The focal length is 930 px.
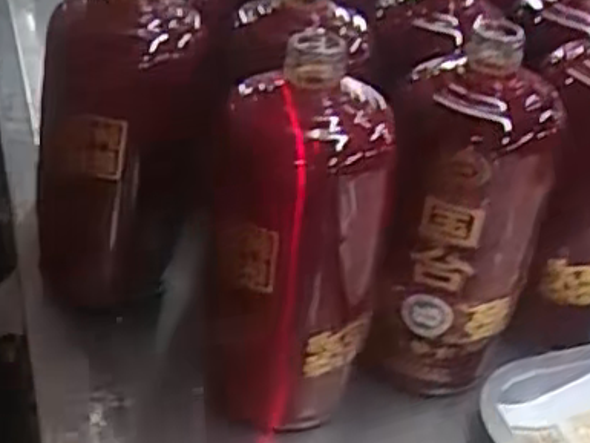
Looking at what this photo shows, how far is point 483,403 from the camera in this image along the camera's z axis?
47.1 centimetres

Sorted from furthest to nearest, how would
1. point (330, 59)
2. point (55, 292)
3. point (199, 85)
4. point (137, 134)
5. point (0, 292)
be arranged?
1. point (0, 292)
2. point (137, 134)
3. point (199, 85)
4. point (55, 292)
5. point (330, 59)

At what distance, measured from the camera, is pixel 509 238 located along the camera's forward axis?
443mm

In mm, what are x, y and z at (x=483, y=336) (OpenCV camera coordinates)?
(96, 59, 477)

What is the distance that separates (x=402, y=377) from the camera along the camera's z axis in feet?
1.59

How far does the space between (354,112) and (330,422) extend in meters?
0.17

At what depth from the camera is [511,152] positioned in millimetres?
430

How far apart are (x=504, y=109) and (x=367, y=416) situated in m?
0.17

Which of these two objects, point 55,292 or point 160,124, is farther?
point 160,124

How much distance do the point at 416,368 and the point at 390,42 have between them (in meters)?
0.20

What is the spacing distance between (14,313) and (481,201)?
0.60 meters

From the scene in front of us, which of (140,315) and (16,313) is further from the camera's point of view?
(16,313)

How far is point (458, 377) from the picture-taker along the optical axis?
494 mm

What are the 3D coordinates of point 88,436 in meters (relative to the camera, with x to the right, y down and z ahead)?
(-0.098, 0.101, 0.441)

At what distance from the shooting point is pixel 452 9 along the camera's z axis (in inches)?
20.61

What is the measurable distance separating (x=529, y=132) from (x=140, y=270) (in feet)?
0.76

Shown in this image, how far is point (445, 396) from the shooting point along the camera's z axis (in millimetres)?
495

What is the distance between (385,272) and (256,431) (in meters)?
0.10

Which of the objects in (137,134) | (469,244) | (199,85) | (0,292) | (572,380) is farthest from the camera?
(0,292)

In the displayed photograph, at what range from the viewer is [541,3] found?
22.62 inches

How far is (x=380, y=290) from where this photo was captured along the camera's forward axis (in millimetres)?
462

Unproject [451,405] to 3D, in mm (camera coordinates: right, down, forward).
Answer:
(81, 95, 485)
